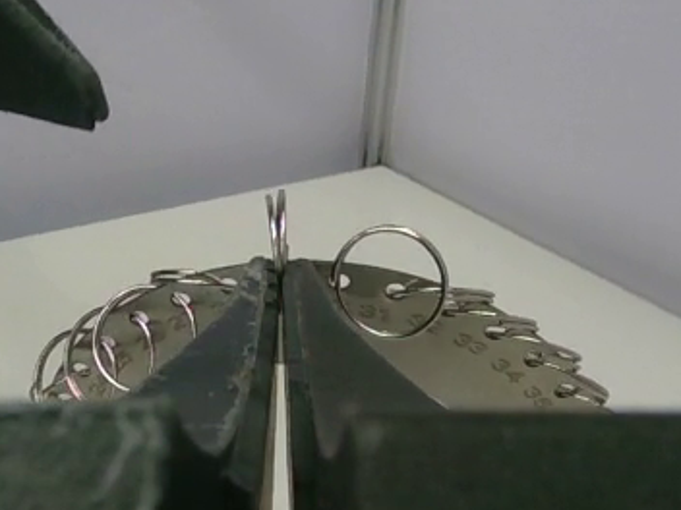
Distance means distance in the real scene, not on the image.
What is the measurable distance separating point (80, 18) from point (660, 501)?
0.780 m

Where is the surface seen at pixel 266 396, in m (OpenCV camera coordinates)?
(-0.008, 0.015, 0.084)

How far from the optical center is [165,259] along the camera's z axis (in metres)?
0.708

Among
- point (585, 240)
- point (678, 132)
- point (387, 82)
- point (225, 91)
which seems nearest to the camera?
point (678, 132)

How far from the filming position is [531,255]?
790 mm

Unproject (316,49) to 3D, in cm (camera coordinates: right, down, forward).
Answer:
(-3.0, -25.5, 91.2)

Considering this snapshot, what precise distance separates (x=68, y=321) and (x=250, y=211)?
27.3 cm

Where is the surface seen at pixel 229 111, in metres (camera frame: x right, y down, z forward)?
(-0.132, -0.171, 0.875)

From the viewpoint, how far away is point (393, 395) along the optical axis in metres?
0.085

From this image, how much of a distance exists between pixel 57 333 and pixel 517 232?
51.4 centimetres

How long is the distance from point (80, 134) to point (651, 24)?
0.570m

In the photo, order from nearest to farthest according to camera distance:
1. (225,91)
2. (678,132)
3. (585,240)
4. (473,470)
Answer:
(473,470) < (678,132) < (585,240) < (225,91)

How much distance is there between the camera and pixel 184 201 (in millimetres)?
892

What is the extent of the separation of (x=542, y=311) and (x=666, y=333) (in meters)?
0.105

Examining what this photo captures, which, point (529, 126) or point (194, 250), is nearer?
point (194, 250)

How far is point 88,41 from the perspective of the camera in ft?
2.416

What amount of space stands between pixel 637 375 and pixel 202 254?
39.5cm

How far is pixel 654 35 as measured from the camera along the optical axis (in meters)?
0.680

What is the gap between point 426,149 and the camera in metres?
0.948

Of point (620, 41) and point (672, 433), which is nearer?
point (672, 433)

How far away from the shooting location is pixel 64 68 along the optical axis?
16.4cm

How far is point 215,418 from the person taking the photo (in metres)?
0.075

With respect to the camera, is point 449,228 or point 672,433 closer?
point 672,433
